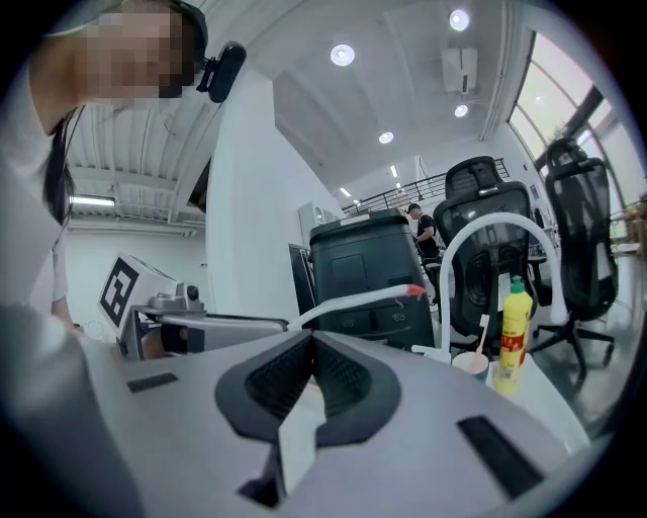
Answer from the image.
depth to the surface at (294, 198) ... 2080 millimeters.
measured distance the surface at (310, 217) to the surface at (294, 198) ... 372 millimeters.
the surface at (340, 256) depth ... 698 millimeters.
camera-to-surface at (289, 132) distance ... 3436 millimeters.
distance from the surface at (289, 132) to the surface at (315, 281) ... 4548 millimeters.
